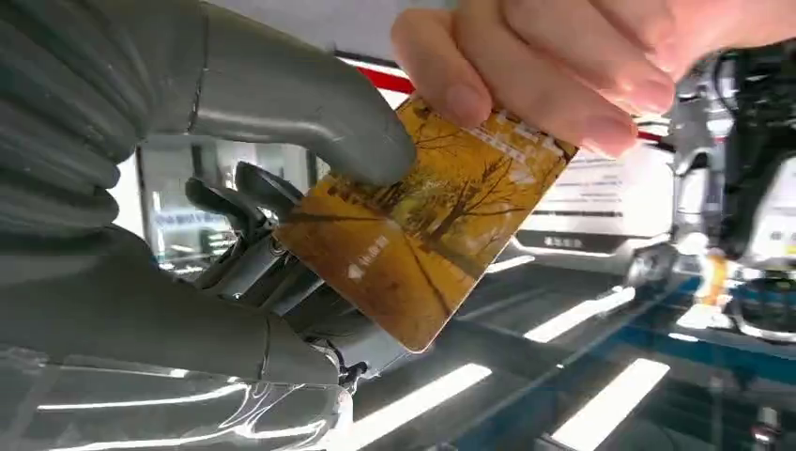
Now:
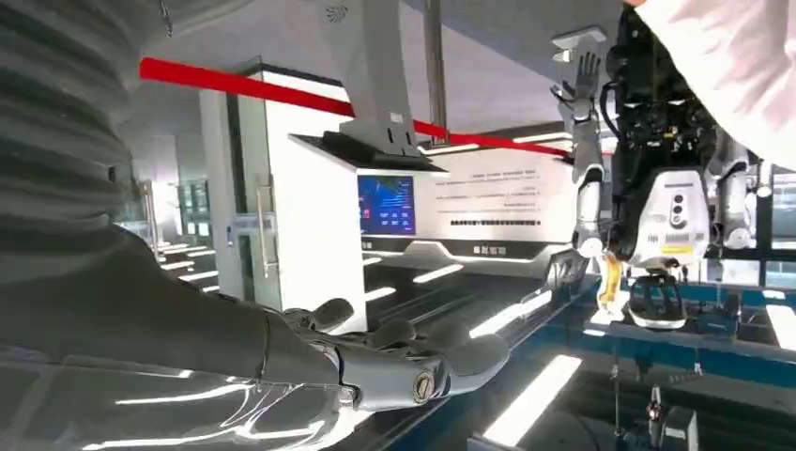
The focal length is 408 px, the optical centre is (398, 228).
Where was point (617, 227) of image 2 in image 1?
[727, 222]
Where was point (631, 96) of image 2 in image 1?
[755, 67]
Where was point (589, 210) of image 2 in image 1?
[692, 201]
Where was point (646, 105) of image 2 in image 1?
[774, 77]
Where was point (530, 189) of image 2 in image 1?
[611, 178]
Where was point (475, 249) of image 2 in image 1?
[547, 241]
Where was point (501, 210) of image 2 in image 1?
[578, 201]
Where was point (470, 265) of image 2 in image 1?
[542, 257]
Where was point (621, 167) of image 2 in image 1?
[738, 151]
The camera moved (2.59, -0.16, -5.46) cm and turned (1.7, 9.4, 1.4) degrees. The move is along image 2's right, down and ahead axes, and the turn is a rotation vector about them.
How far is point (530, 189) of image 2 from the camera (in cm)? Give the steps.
Same point in image 1: (611, 178)
Lens distortion: small
Corrected for the turn = (611, 178) rotated by (-1.7, -9.4, -1.4) degrees = (530, 189)
Parallax in x = 530 - 530 = 0 px, too small to triangulate
Depth by eye ≈ 761.3 cm
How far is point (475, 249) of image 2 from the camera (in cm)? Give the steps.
Same point in image 1: (547, 241)
Lens distortion: small
Corrected for the turn = (547, 241) rotated by (-1.7, -9.4, -1.4) degrees = (475, 250)
Parallax in y = 250 - 249 = 1 px, too small to triangulate
Depth by eye ≈ 837.2 cm
